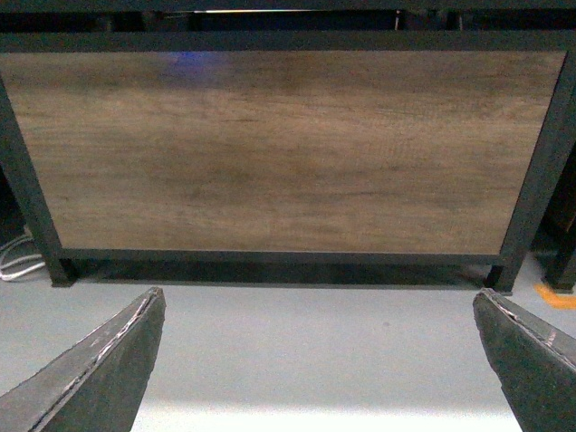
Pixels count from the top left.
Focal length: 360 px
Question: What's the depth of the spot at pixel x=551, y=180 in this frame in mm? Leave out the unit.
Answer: 675

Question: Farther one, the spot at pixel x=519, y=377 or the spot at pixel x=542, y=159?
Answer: spot at pixel x=542, y=159

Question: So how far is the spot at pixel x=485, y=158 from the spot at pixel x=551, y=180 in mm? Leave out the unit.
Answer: 143

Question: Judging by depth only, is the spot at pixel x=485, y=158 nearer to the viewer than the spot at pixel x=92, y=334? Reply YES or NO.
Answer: NO

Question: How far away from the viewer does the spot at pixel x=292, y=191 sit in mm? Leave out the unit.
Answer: 701

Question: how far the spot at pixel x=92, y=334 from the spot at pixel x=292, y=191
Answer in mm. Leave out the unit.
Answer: 630

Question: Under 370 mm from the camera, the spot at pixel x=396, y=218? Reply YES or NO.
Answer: NO

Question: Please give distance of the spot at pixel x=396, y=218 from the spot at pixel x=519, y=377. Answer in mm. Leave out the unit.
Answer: 664

